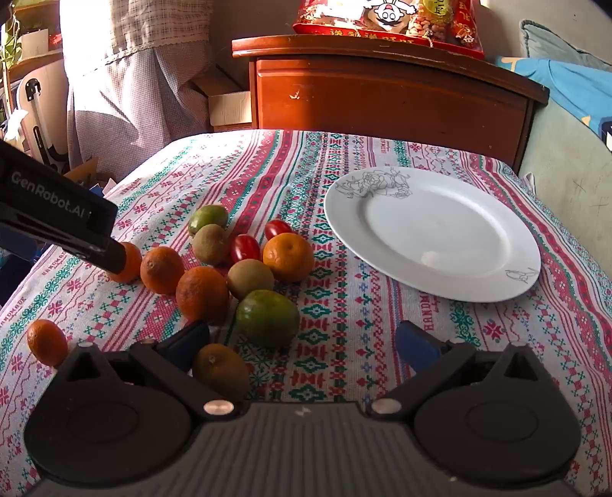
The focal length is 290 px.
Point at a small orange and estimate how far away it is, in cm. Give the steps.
Location: (287, 254)
Endpoints: (274, 236), (304, 277)
Span in the image = √((304 − 274)² + (277 − 236)²) = 51 px
Real span ≈ 3.3 cm
Distance from the camera = focal length × real span / span in the image = 290 × 3.3 / 51 = 18.8 cm
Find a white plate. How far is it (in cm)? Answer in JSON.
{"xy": [425, 228], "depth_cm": 22.8}
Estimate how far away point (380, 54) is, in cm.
30.1
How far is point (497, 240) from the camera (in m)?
0.210
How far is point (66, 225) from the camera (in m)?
0.079
